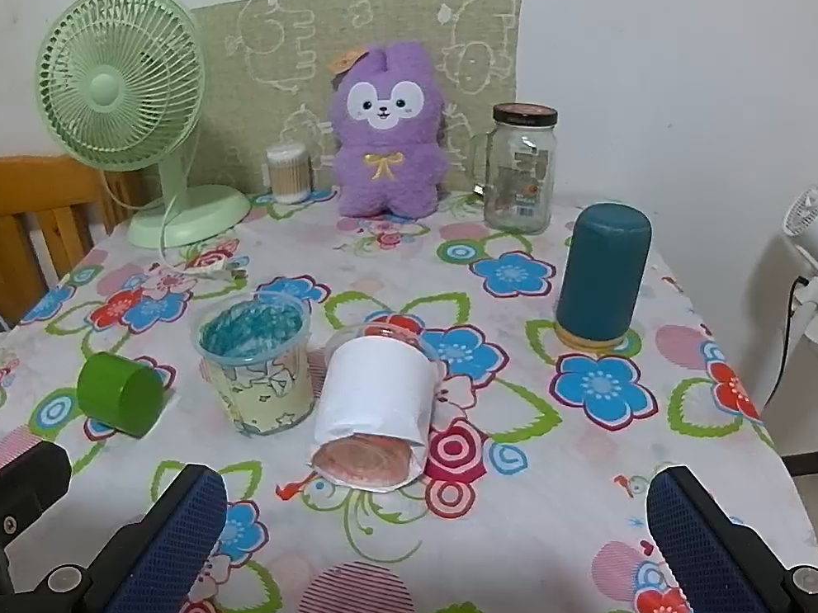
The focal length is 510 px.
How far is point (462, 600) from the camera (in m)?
0.231
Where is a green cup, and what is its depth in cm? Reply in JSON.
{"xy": [120, 393], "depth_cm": 28.9}
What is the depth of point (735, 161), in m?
0.650
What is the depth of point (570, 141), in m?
0.658
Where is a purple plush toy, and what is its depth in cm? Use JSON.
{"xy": [386, 106], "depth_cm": 56.3}
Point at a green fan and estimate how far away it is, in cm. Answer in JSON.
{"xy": [120, 73], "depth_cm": 40.4}
